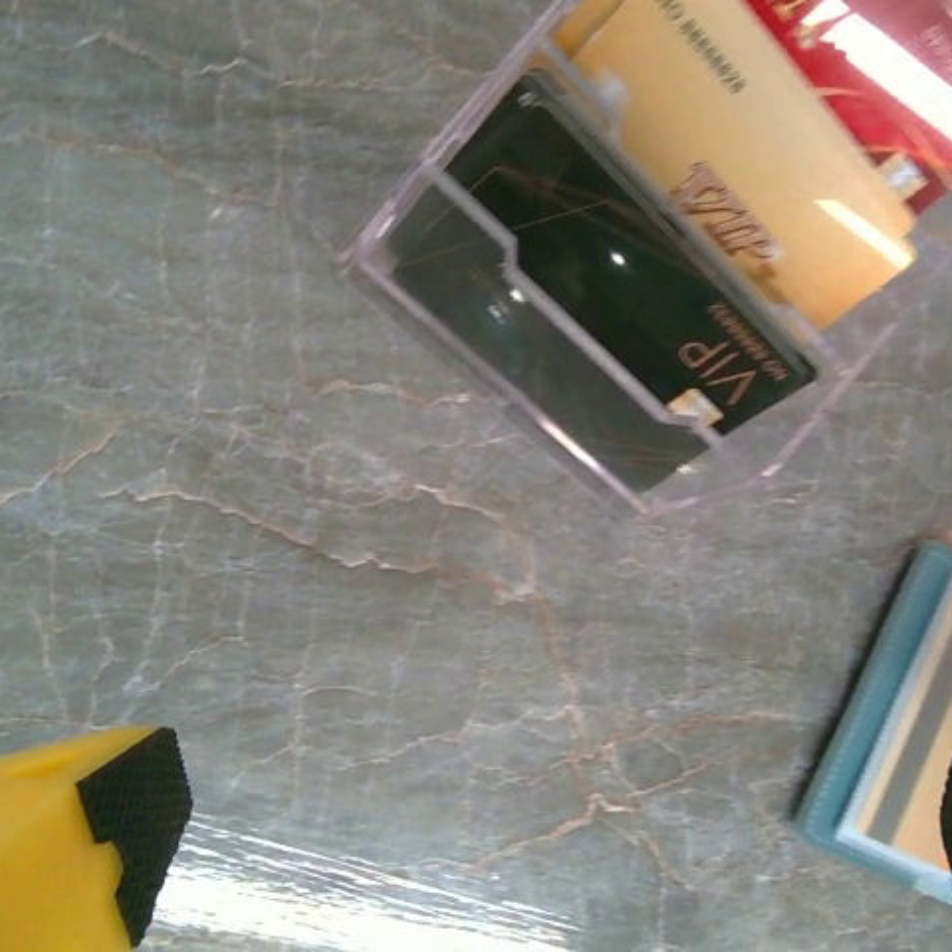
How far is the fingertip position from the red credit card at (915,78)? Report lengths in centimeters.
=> about 16.4 cm
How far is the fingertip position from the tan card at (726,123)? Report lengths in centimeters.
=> about 13.8 cm
